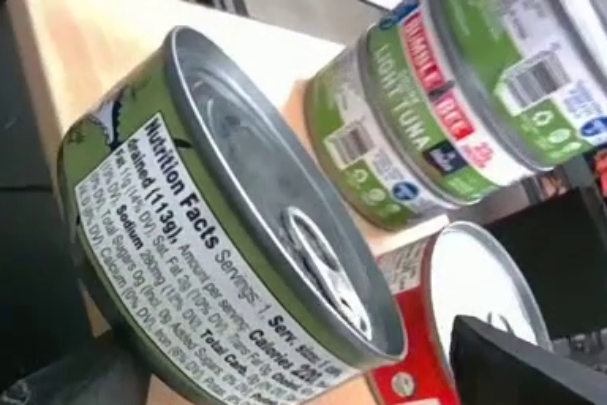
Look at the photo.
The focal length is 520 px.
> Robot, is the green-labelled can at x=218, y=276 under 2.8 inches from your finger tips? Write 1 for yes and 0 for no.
1
